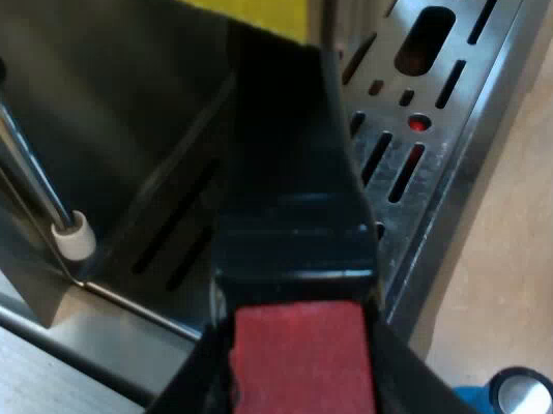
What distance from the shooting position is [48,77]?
0.630ft

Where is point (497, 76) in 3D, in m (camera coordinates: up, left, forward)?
(0.065, -0.109, 0.317)

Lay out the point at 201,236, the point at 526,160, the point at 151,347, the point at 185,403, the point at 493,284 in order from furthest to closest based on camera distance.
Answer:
1. the point at 526,160
2. the point at 493,284
3. the point at 201,236
4. the point at 151,347
5. the point at 185,403

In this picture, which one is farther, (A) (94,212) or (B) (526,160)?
(B) (526,160)

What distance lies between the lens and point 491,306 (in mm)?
305

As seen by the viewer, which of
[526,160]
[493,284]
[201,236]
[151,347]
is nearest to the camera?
[151,347]

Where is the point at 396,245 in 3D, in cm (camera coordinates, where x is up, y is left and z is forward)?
(-1.6, -4.9, 25.8)

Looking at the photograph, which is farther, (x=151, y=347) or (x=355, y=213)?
(x=151, y=347)

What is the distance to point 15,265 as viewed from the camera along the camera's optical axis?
0.216m

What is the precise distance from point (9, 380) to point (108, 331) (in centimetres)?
3.8

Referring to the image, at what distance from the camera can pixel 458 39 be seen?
331mm

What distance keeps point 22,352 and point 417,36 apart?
9.78 inches

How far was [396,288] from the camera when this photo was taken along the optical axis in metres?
0.246

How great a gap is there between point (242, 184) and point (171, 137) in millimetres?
185

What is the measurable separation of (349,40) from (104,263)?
203 millimetres

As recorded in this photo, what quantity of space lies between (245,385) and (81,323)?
6.77 inches

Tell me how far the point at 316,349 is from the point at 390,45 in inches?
10.54

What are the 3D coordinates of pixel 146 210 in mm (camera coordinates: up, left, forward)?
(-2, 56, 268)

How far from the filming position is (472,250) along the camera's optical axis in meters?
0.325

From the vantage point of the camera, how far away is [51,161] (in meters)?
0.205

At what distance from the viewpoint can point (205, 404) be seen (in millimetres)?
91

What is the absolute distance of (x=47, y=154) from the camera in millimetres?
202
